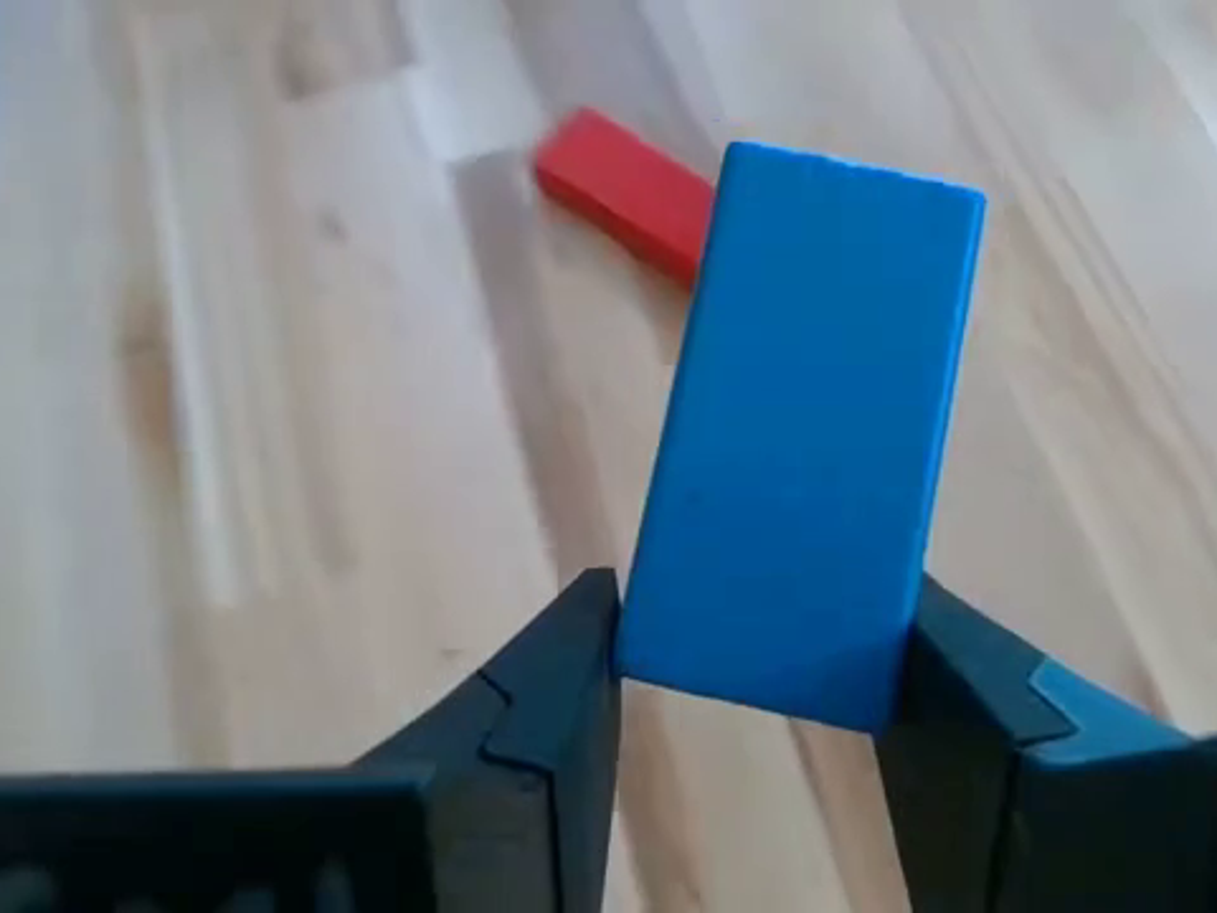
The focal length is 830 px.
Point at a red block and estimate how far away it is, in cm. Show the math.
Position in the image: (607, 176)
Edges: (606, 231), (658, 150)
Size in pixels = sqrt((658 - 606)**2 + (231 - 150)**2) = 96 px
Physical size ~ 2.7 cm
Depth = focal length * physical size / size in pixels = 830 * 2.7 / 96 = 23.3 cm
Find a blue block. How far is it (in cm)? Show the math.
Position in the image: (787, 511)
Edges: (747, 703), (866, 168)
Size in pixels = sqrt((866 - 747)**2 + (703 - 168)**2) = 548 px
Physical size ~ 5.9 cm
Depth = focal length * physical size / size in pixels = 830 * 5.9 / 548 = 8.9 cm
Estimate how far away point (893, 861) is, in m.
0.18
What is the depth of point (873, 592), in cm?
8.4
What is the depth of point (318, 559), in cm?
21.1
